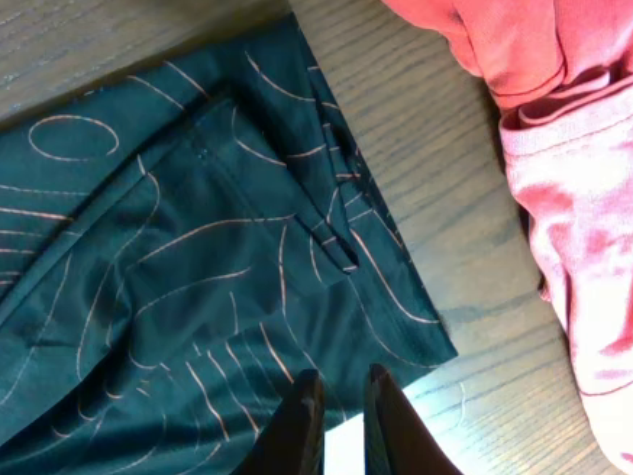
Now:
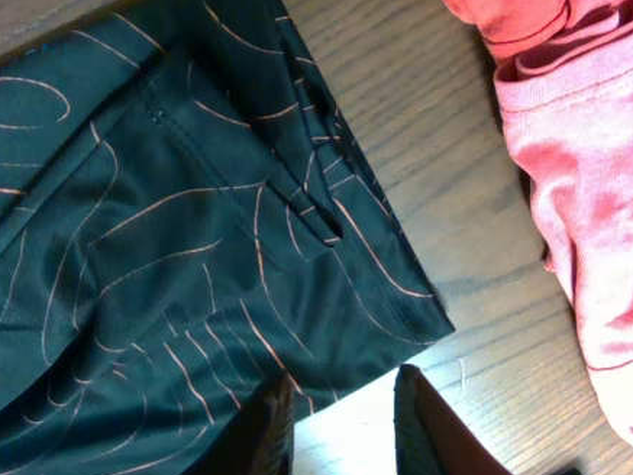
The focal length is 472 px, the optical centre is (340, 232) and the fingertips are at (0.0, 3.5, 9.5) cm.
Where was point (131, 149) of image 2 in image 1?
[174, 182]
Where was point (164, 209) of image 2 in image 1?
[200, 236]
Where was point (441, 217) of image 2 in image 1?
[446, 249]
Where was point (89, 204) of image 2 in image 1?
[132, 230]
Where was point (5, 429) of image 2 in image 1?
[30, 443]
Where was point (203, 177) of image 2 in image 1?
[240, 209]
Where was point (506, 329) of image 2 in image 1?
[504, 355]
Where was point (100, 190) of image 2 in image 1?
[143, 217]
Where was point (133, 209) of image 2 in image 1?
[171, 235]
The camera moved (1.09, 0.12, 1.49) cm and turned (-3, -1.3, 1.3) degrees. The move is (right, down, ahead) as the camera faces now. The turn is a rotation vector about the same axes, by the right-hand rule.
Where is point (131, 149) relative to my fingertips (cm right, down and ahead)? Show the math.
In image 1: (174, 182)
Lens distortion: small
Corrected for the turn = (174, 182) rotated by (3, 1.3, -1.3) degrees = (184, 161)
Parallax in x = 184 - 131 = 53 px
Pixels from centre = 184 - 340 = -156 px
Depth = (focal length * move right - pixels from centre * move ahead) / parallax = (472 * 1.09 - (-156) * 1.49) / 53 = (514.48 - (-232.44)) / 53 = 746.92 / 53 = 14.1 cm
Right of the camera = (x - centre x) * depth / focal length = (131 - 340) * 14.1 / 472 = -6.2 cm
Down from the camera = (y - centre y) * depth / focal length = (149 - 232) * 14.1 / 472 = -2.5 cm
Offset = (right, down, depth) - fingertips = (-6.2, -2.5, 14.1) - (0.0, 3.5, 9.5) = (-6.2, -6.0, 4.6) cm
Is that point where the fingertips would close? no
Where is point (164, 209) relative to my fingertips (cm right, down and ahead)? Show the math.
In image 1: (200, 236)
Lens distortion: small
Corrected for the turn = (200, 236) rotated by (3, 1.3, -1.3) degrees = (211, 214)
Parallax in x = 211 - 164 = 47 px
Pixels from centre = 211 - 340 = -129 px
Depth = (focal length * move right - pixels from centre * move ahead) / parallax = (472 * 1.09 - (-129) * 1.49) / 47 = (514.48 - (-192.21)) / 47 = 706.69 / 47 = 15.0 cm
Right of the camera = (x - centre x) * depth / focal length = (164 - 340) * 15.0 / 472 = -5.6 cm
Down from the camera = (y - centre y) * depth / focal length = (209 - 232) * 15.0 / 472 = -0.7 cm
Offset = (right, down, depth) - fingertips = (-5.6, -0.7, 15.0) - (0.0, 3.5, 9.5) = (-5.6, -4.2, 5.5) cm
Is that point where the fingertips would close? no
